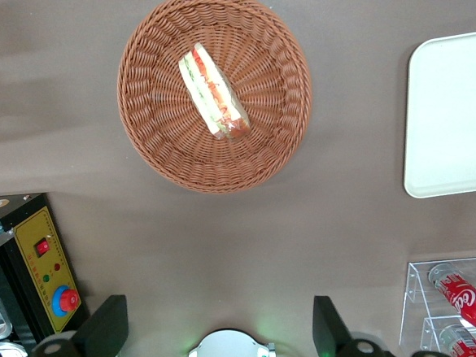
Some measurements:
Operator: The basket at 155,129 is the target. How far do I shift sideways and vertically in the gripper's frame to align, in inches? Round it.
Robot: Shift 6in left and 4in up.
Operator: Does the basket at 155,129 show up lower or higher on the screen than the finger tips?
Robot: In the 2D image, the basket at 155,129 appears higher than the finger tips.
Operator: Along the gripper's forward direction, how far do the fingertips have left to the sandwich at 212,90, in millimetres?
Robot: Around 300mm to go.
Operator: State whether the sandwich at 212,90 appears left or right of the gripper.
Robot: Left, that's it.
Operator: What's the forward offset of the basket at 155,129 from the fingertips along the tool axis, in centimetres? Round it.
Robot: Approximately 39cm.
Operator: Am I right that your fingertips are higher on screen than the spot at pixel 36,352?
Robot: Yes.
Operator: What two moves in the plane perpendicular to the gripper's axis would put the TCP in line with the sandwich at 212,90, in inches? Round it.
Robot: It's 1in left and 6in up.
